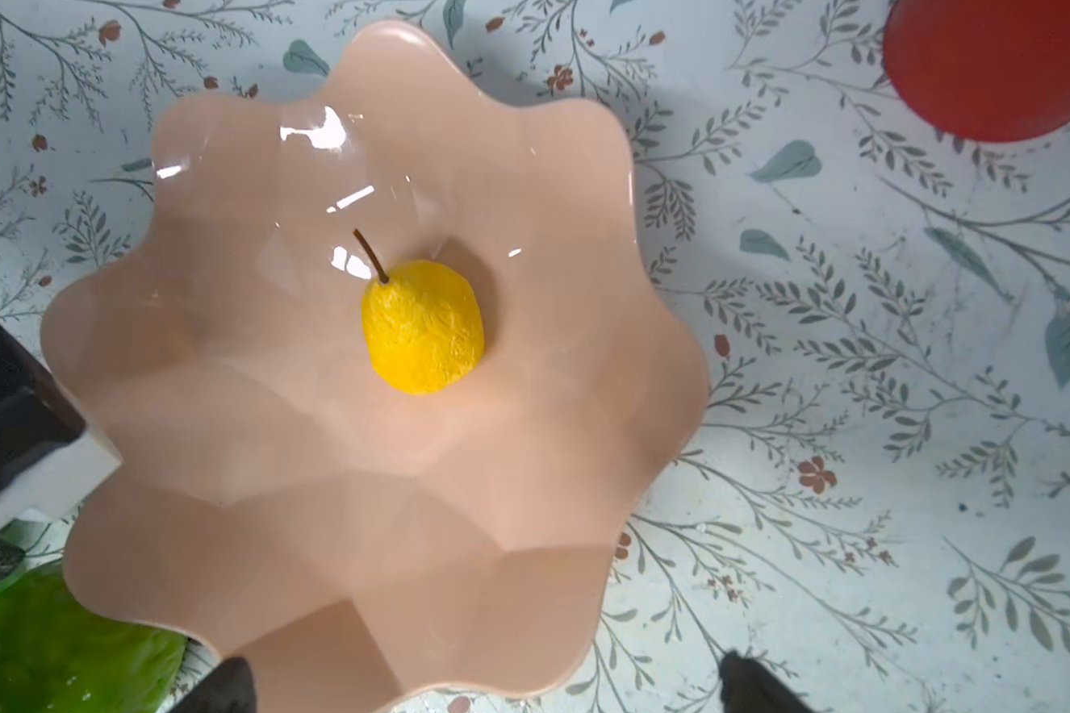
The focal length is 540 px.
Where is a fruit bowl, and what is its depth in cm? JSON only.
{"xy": [265, 444], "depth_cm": 25.2}
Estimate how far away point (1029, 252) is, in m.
0.23
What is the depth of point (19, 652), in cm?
19.9
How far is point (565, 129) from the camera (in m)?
0.20
